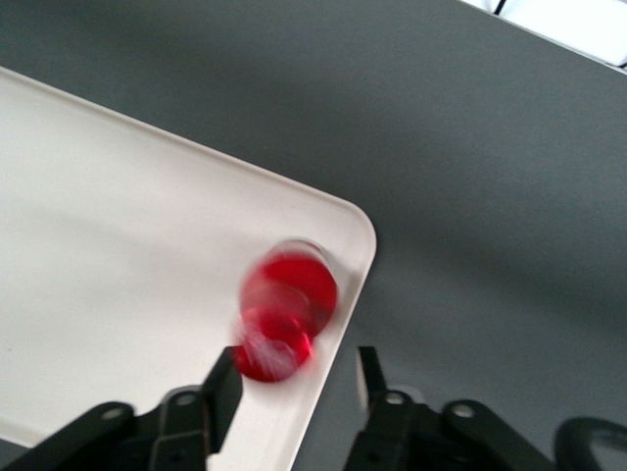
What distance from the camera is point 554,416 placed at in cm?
32.6

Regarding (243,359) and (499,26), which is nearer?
(243,359)

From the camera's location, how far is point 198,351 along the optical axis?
12.09 inches

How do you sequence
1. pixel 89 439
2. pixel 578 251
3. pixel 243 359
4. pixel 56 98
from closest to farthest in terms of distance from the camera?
1. pixel 89 439
2. pixel 243 359
3. pixel 56 98
4. pixel 578 251

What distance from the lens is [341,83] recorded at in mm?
309

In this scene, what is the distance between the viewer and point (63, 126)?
298 millimetres

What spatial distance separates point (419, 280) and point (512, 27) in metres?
0.227

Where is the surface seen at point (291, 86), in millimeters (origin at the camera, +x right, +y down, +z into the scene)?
(-22, -121, 307)

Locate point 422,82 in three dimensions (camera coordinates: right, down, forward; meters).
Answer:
(0.087, -0.127, 0.312)

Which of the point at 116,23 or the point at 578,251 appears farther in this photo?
the point at 578,251

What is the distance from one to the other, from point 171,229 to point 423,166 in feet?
0.698

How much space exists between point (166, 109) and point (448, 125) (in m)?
0.231

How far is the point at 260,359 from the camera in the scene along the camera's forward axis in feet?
0.429

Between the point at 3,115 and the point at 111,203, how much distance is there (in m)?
0.108

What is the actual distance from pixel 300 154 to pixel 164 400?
9.18 inches

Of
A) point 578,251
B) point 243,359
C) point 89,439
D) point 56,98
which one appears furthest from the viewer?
point 578,251

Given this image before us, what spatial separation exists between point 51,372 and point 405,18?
1.339ft

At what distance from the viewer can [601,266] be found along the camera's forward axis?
325mm

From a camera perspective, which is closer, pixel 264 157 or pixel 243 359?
pixel 243 359

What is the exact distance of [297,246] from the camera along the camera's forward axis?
0.308 m

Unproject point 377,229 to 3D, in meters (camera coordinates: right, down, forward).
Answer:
(0.049, -0.006, 0.314)

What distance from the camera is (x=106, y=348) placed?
303 millimetres

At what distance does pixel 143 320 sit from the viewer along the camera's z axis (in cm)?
30.4
